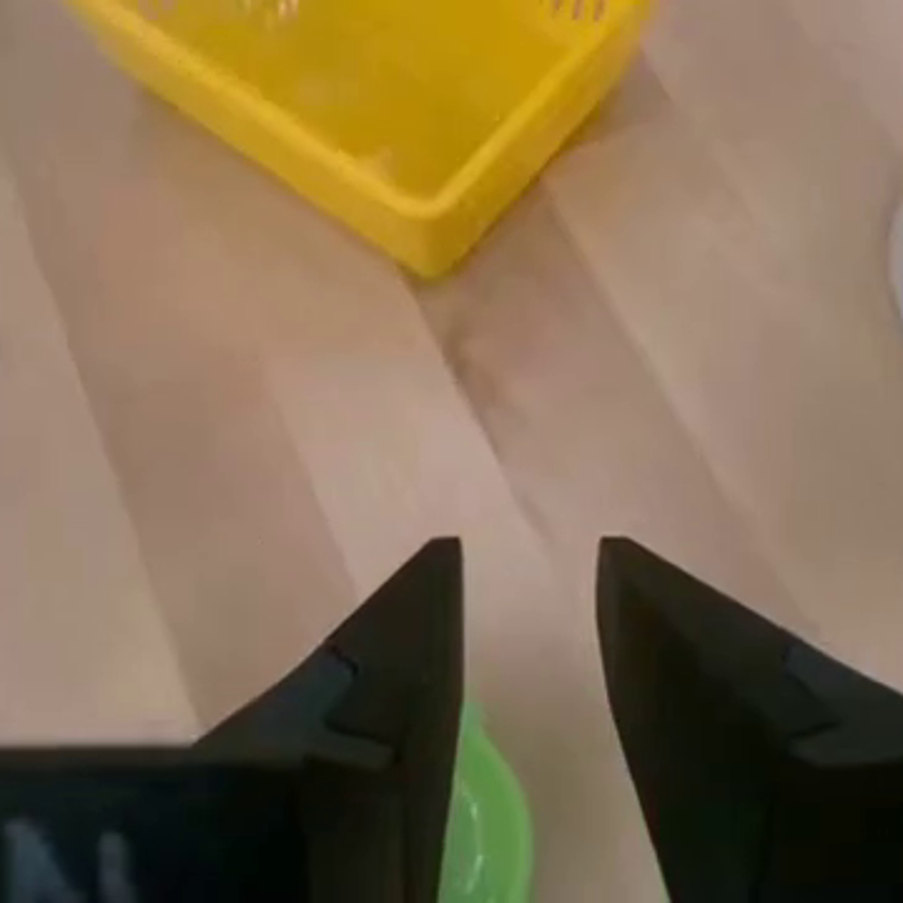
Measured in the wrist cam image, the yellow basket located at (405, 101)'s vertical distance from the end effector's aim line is 6.8cm up.
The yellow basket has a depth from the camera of 24.7cm.
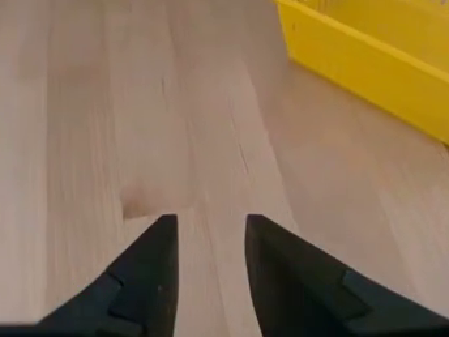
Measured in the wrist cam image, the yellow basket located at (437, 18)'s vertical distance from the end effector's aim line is 4.7cm up.
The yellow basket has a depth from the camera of 27.8cm.
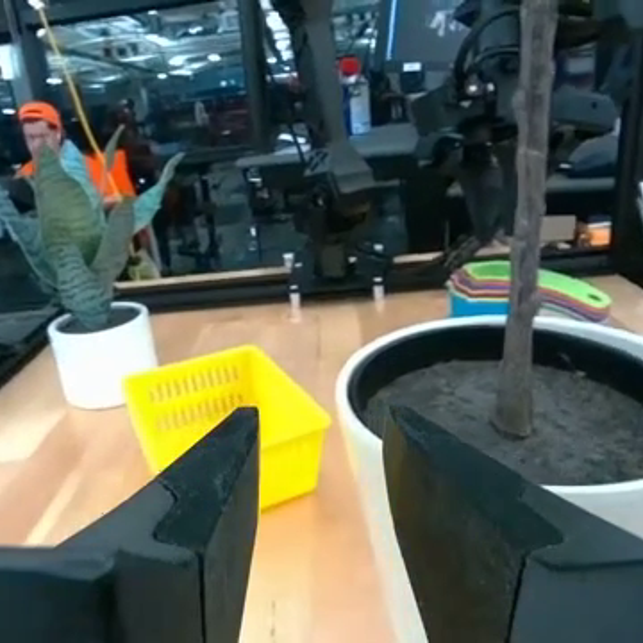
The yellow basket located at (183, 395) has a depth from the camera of 47.3cm.
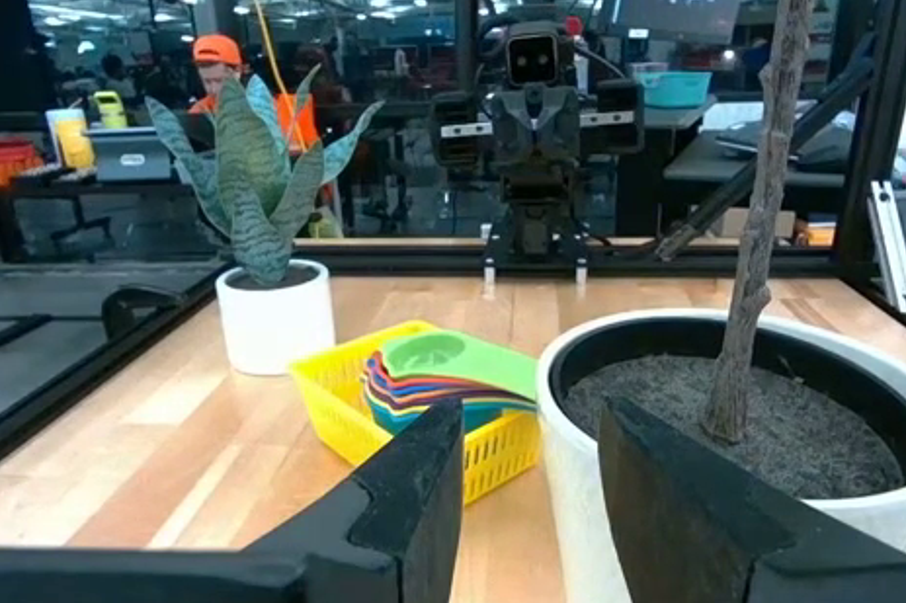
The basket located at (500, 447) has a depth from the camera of 36.6cm.
